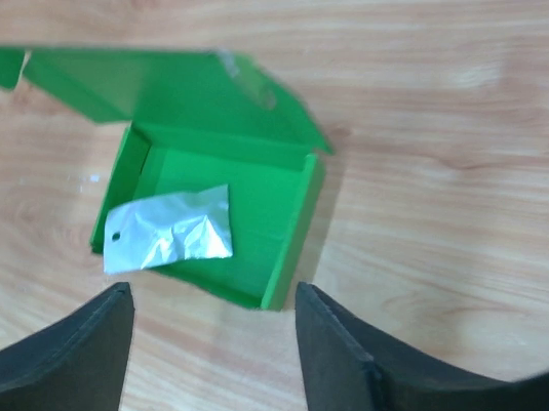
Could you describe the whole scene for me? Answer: An open green box sits on a light surface with a wood-grain pattern, its lid flipped back. A shiny silver packet lies partly in the box and over its edge. Two dark gripper fingers reach in from the bottom of the view.
Would the hand remain short of the small shiny bag @ <167, 231> following a 40 millimeters forward move along its axis? Write 1 for yes and 0 for no. Answer: 1
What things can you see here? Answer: I can see an open green box, a shiny silver packet, a wooden surface and two dark gripper fingers.
I'm aiming for the small shiny bag @ <167, 231>: left or right from here? Use a full sentence. Answer: In the photo, the small shiny bag @ <167, 231> is found to the left of the gripper.
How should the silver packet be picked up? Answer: Pinch it gently, without tearing it.
